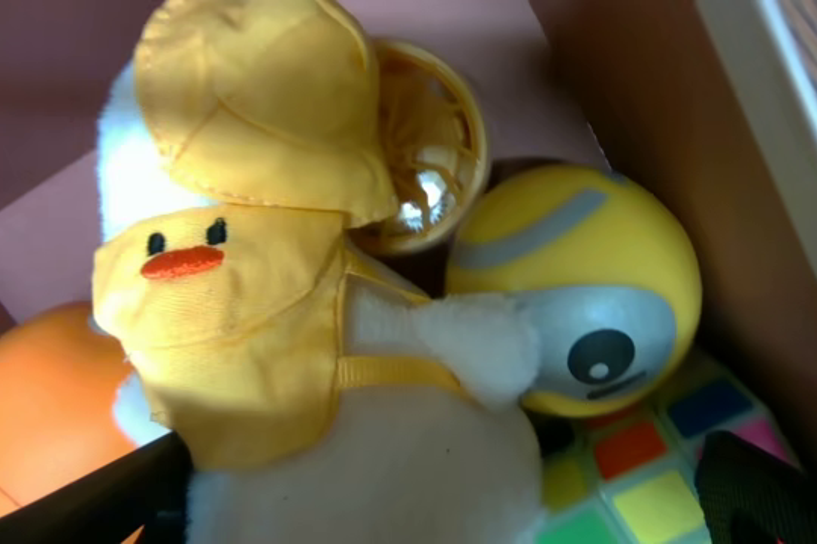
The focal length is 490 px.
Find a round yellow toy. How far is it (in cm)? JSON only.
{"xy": [572, 241], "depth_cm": 10.2}
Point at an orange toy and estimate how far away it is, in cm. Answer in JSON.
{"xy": [52, 370], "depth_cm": 10.3}
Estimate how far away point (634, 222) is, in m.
0.10
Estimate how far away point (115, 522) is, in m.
0.07
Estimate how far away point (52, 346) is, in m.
0.11
